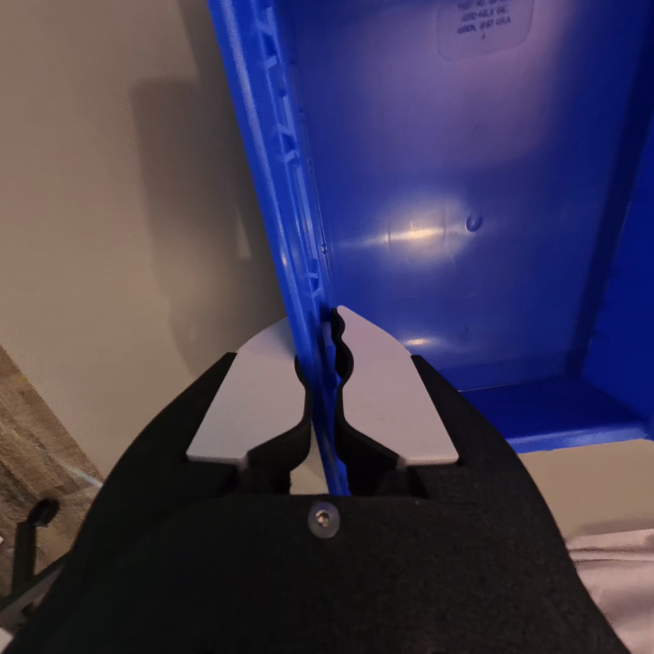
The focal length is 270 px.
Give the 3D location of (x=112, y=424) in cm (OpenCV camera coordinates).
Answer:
(-18.2, 8.3, 23.3)

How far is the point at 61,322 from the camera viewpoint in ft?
0.634

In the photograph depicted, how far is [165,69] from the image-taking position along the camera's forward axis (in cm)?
13.7

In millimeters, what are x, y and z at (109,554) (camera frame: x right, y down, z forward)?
(-38, 39, 47)

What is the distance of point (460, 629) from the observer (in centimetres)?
3.8

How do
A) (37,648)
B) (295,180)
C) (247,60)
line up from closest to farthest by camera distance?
(37,648) → (247,60) → (295,180)

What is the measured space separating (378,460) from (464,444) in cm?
2.1

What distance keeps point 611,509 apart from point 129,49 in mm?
544

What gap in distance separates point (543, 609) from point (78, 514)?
84.04 inches

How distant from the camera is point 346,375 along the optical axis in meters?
0.095

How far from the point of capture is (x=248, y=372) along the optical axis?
87mm

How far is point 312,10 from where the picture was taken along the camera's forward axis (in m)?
0.130

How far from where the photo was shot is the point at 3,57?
0.439ft

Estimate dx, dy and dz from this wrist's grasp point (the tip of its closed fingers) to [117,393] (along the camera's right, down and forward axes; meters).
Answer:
(-0.167, 0.061, 0.076)

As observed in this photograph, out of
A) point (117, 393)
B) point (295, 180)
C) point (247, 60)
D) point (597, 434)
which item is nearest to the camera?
point (247, 60)

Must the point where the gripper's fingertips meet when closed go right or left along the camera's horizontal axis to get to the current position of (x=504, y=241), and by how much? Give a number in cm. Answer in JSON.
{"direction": "right", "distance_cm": 11.5}

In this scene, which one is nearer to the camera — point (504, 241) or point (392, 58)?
point (392, 58)

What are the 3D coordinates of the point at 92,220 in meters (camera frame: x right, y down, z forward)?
(-0.142, -0.064, 0.166)

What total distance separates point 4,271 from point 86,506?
1.855 meters

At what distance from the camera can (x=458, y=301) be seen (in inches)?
7.56

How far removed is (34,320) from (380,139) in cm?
25.8

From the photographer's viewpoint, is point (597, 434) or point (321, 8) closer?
point (321, 8)

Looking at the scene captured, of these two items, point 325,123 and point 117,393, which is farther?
point 117,393

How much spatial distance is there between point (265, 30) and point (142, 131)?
0.104 metres

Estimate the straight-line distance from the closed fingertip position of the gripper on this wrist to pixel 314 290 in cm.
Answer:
2.8

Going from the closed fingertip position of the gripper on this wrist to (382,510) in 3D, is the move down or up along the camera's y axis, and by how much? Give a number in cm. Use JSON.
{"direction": "down", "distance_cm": 4.2}

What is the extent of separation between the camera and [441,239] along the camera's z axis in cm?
17.5
